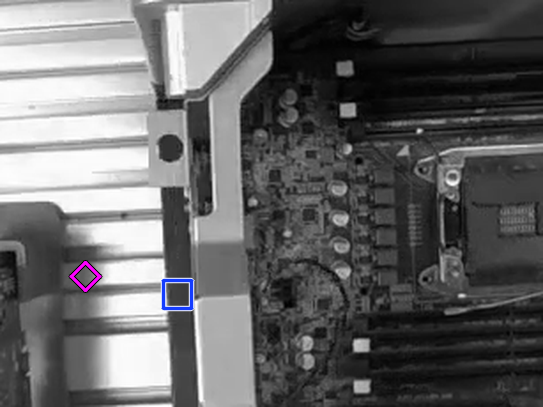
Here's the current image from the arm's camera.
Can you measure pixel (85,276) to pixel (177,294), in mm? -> 53 millimetres
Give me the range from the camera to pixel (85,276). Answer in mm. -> 370 millimetres
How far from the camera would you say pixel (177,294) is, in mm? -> 364 millimetres
